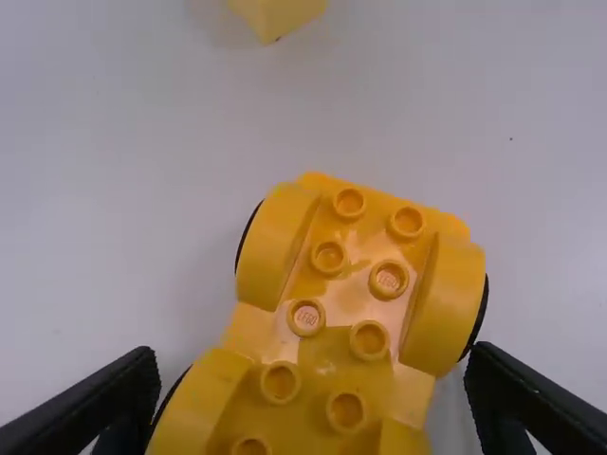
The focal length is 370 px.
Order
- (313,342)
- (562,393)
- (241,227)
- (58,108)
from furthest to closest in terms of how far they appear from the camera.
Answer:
(58,108), (241,227), (313,342), (562,393)

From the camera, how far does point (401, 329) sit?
0.087 metres

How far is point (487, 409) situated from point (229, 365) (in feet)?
0.196

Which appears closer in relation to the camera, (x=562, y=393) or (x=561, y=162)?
(x=562, y=393)

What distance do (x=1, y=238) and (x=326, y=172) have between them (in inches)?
4.46

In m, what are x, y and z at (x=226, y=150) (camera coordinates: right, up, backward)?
(-0.031, 0.029, -0.134)

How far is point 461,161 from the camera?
0.129 metres

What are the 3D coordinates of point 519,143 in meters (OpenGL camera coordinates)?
(0.074, 0.031, -0.131)

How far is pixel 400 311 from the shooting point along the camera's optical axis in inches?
3.48

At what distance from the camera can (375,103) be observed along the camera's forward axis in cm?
13.9

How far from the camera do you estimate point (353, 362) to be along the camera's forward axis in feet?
0.281

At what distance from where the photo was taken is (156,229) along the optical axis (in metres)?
0.124

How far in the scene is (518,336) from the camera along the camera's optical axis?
0.107 meters

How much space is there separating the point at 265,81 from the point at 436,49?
7.0cm

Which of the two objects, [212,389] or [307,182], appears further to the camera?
[307,182]

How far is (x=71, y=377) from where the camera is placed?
108 millimetres

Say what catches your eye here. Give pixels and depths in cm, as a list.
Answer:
- yellow block (277, 14): 14.4 cm

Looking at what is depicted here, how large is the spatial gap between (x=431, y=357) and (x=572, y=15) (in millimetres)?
159
